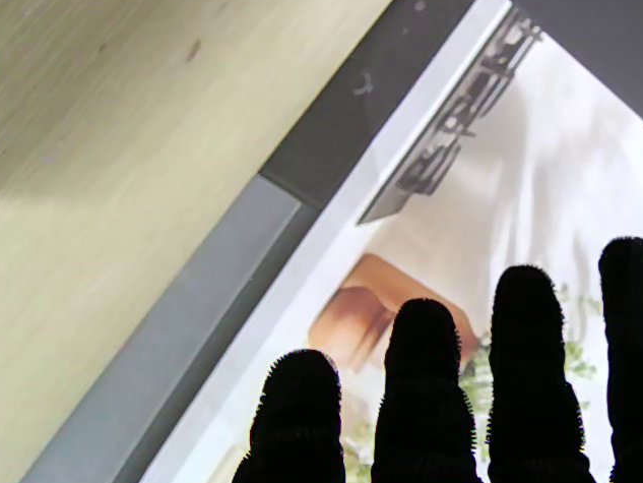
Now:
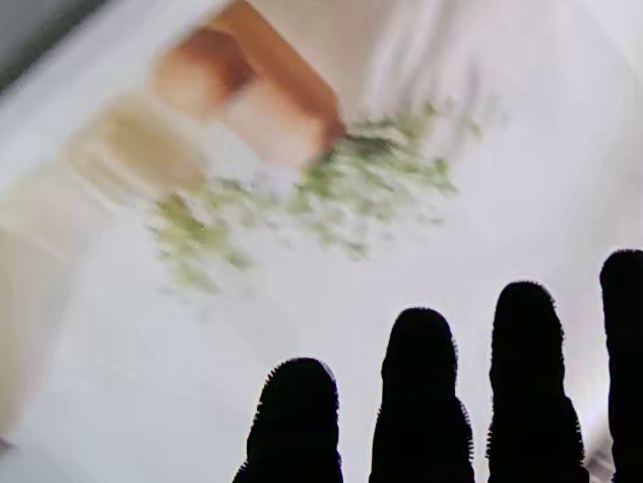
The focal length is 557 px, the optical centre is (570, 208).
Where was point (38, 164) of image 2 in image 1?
[232, 450]
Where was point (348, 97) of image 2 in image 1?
[476, 311]
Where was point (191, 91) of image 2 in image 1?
[342, 344]
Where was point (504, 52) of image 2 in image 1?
[601, 225]
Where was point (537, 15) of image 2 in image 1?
[621, 183]
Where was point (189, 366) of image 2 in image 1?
out of view
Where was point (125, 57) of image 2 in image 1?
[287, 334]
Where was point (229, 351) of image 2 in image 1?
out of view
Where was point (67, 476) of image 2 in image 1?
out of view
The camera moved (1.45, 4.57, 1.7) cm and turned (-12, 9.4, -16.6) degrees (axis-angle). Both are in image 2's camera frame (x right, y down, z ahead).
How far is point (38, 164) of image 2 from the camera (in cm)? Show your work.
Same point in image 1: (232, 450)
Lens distortion: too large to triangulate
Estimated depth ~ 44.6 cm
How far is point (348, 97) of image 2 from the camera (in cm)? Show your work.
Same point in image 1: (476, 311)
Lens distortion: small
Without the rotation = (476, 311) rotated by (12, -9.4, 16.6) degrees = (371, 151)
Shift in y = 151 - 97 = 54 px
Pixels from centre = 151 - 208 = -57 px
Depth = (focal length * move down - pixels from centre * move ahead) / shift = (557 * 4.57 - (-57) * 1.7) / 54 = (2545.49 - (-96.9)) / 54 = 2642.39 / 54 = 48.9 cm
